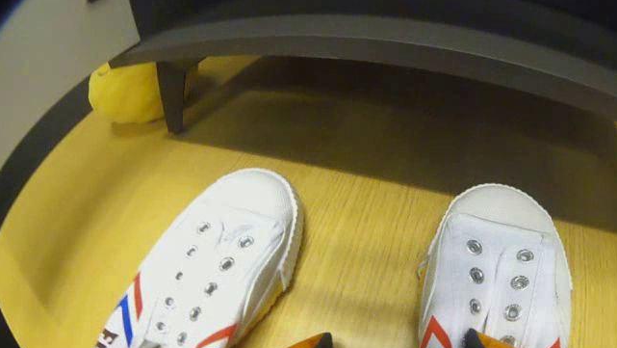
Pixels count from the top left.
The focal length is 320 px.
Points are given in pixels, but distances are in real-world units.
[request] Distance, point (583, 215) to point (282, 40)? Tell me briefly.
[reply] Straight-line distance, point (583, 215) to point (282, 40): 0.228 meters.
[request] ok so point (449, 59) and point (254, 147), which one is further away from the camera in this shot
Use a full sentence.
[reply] Of point (449, 59) and point (254, 147), the camera is farther from point (254, 147).
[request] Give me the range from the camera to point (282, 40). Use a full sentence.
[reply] From the viewpoint of this photo, point (282, 40) is 0.141 meters away.
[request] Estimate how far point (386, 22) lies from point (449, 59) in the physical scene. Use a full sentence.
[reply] Between point (449, 59) and point (386, 22), the distance is 0.048 meters.
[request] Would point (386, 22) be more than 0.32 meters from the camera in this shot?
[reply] no
